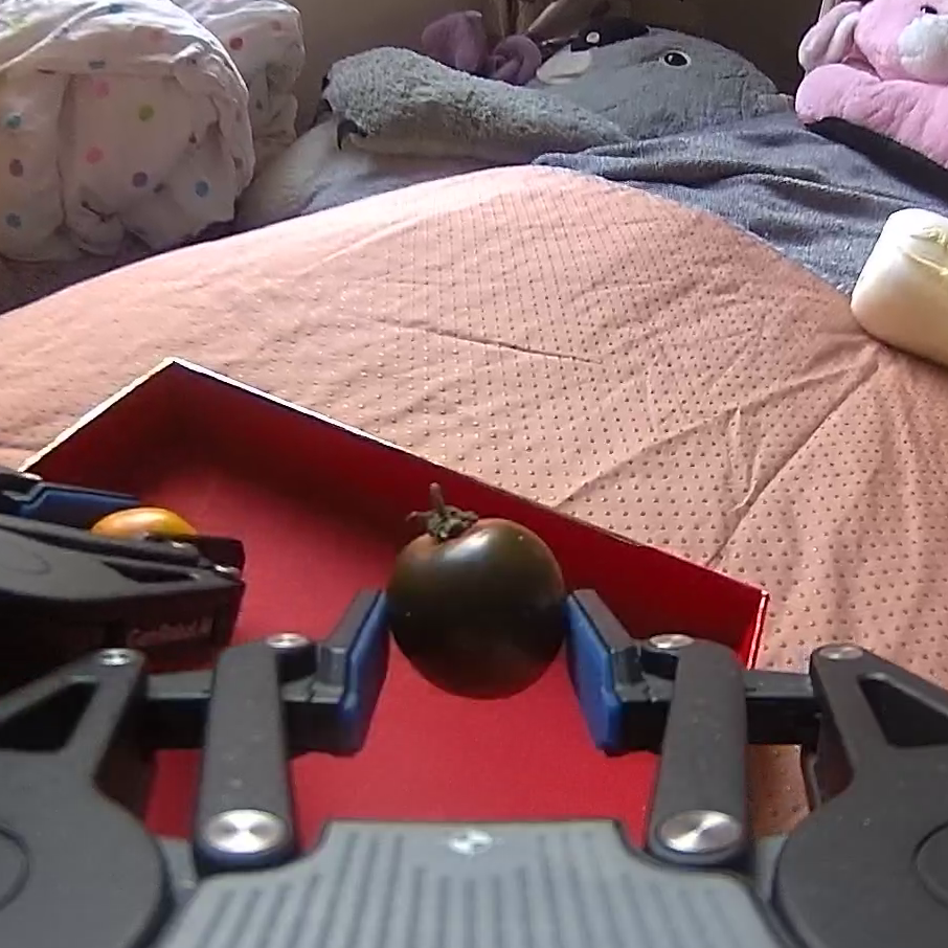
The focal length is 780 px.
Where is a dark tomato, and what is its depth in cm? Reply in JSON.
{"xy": [475, 608], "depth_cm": 12.8}
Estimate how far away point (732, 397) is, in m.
0.36
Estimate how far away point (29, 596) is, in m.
0.11
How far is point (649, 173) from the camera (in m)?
0.58
